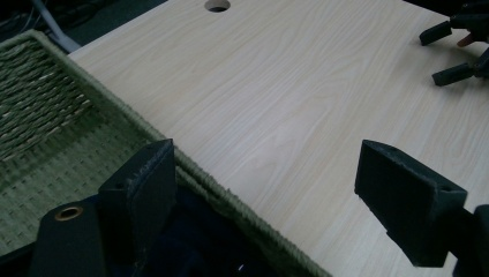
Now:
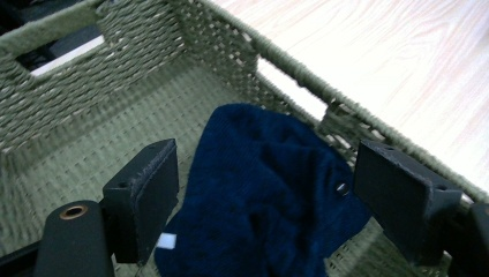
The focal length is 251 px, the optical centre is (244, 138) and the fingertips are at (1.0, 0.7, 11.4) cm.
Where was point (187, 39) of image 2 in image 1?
[89, 97]
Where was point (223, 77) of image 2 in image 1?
[130, 137]
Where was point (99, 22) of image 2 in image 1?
out of view
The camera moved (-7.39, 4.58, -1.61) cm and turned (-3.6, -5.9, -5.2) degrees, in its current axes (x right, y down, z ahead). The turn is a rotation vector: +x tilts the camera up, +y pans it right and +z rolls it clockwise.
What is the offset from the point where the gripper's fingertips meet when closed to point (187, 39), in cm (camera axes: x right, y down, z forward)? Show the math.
Same point in image 1: (89, 97)
Lens distortion: small
Without the rotation = (89, 97) rotated by (3.6, 5.9, 5.2) degrees = (126, 71)
Parallax in x = 126 - 187 = -61 px
Pixels from centre = 126 - 244 = -118 px
Depth = (focal length * move right - pixels from centre * move ahead) / parallax = (251 * (-7.39) - (-118) * (-1.61)) / (-61) = (-1854.89 - 189.98) / (-61) = -2044.87 / (-61) = 33.5 cm
Right of the camera = (x - centre x) * depth / focal length = (187 - 244) * 33.5 / 251 = -7.6 cm
Down from the camera = (y - centre y) * depth / focal length = (39 - 138) * 33.5 / 251 = -13.2 cm
Offset = (right, down, depth) - fingertips = (-7.6, -13.2, 33.5) - (1.0, 0.7, 11.4) = (-8.6, -13.9, 22.1) cm
If I closed now, would that point be between the fingertips? no
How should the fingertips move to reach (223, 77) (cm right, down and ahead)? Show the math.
Same point in image 1: (130, 137)
Lens distortion: small
Without the rotation = (130, 137) rotated by (3.6, 5.9, 5.2) degrees = (161, 113)
Parallax in x = 161 - 223 = -62 px
Pixels from centre = 161 - 244 = -83 px
Depth = (focal length * move right - pixels from centre * move ahead) / parallax = (251 * (-7.39) - (-83) * (-1.61)) / (-62) = (-1854.89 - 133.63) / (-62) = -1988.52 / (-62) = 32.1 cm
Right of the camera = (x - centre x) * depth / focal length = (223 - 244) * 32.1 / 251 = -2.7 cm
Down from the camera = (y - centre y) * depth / focal length = (77 - 138) * 32.1 / 251 = -7.8 cm
Offset = (right, down, depth) - fingertips = (-2.7, -7.8, 32.1) - (1.0, 0.7, 11.4) = (-3.7, -8.5, 20.7) cm
If I closed now, would that point be between the fingertips? no
